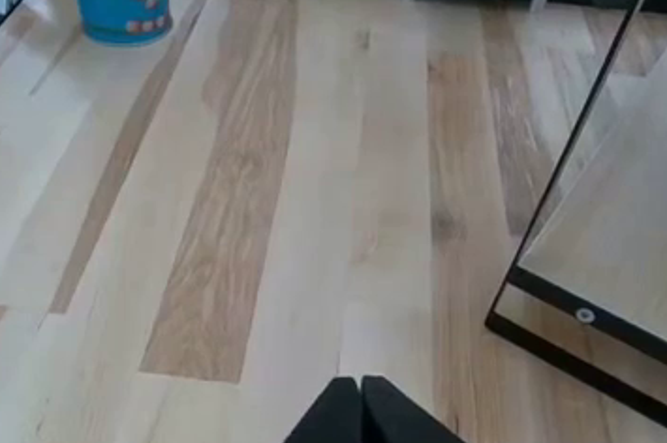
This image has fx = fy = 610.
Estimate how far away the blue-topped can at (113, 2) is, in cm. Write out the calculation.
Actual span ~ 6.4 cm
Endpoints: (79, 2), (168, 2)
Span in the image = 168 - 79 = 89 px
Distance = focal length * actual span / span in the image = 610 * 6.4 / 89 = 43.9 cm
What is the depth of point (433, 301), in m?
0.322
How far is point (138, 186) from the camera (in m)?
0.366
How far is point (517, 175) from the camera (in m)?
0.389
